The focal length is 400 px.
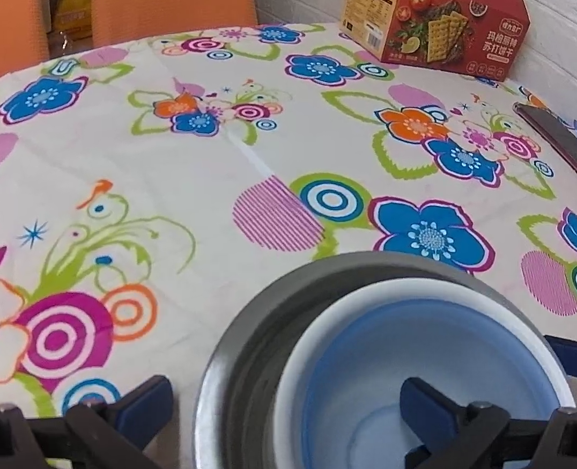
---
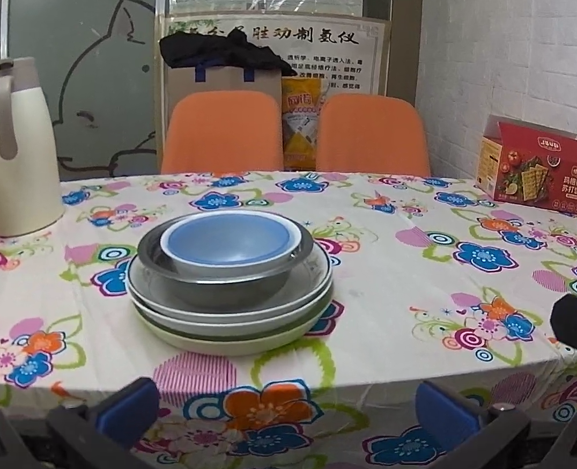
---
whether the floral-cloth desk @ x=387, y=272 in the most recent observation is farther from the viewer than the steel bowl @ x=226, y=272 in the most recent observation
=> yes
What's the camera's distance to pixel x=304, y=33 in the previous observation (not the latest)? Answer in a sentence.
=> The distance from the camera to pixel x=304, y=33 in the previous observation (not the latest) is 47.7 centimeters.
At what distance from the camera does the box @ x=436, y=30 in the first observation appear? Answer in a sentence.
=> In camera coordinates, the box @ x=436, y=30 in the first observation has a depth of 41.9 centimeters.
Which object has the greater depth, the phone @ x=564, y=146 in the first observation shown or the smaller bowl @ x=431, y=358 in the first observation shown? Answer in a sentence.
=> Between the phone @ x=564, y=146 in the first observation shown and the smaller bowl @ x=431, y=358 in the first observation shown, the greater distance from the camera belongs to the phone.
